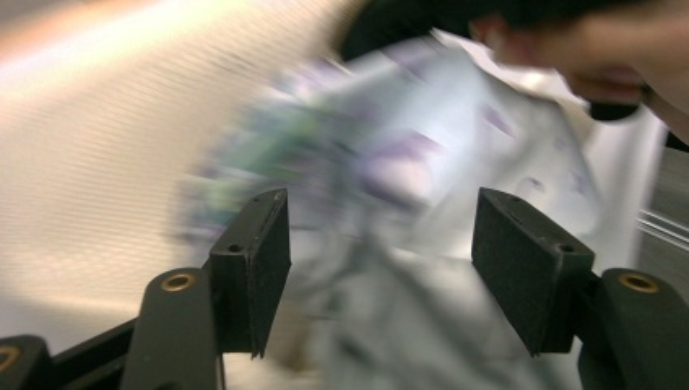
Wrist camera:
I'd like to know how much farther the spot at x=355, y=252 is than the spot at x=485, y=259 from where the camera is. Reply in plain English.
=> Compared with the spot at x=485, y=259, the spot at x=355, y=252 is farther from the lens by 9.0 centimetres.
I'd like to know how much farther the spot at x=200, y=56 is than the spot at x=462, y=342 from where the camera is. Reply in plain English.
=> Compared with the spot at x=462, y=342, the spot at x=200, y=56 is farther from the lens by 13.9 centimetres.
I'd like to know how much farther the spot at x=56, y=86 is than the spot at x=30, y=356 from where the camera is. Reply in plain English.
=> Compared with the spot at x=30, y=356, the spot at x=56, y=86 is farther from the lens by 21.6 centimetres.
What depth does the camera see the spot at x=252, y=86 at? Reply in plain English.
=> The camera sees the spot at x=252, y=86 at a depth of 28.0 centimetres.
